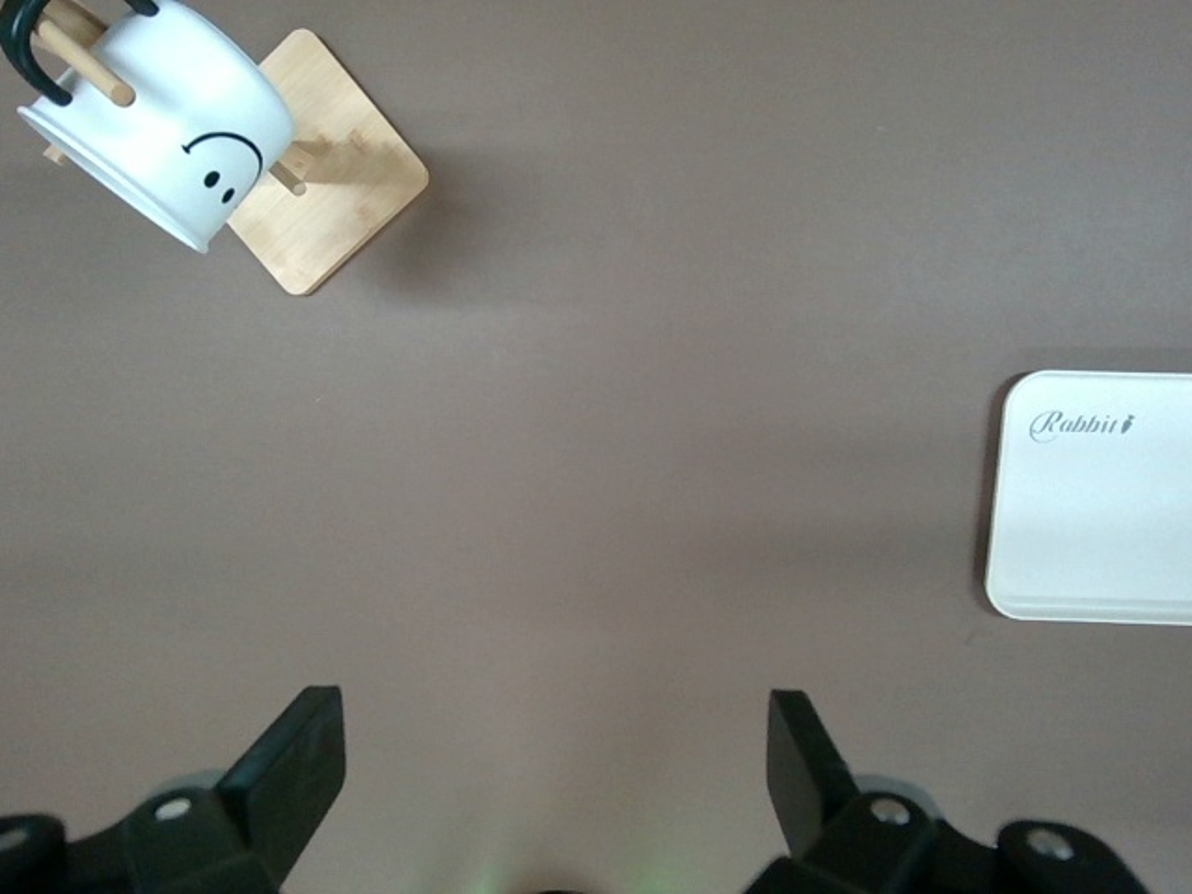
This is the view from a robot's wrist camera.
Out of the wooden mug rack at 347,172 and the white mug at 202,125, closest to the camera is the white mug.
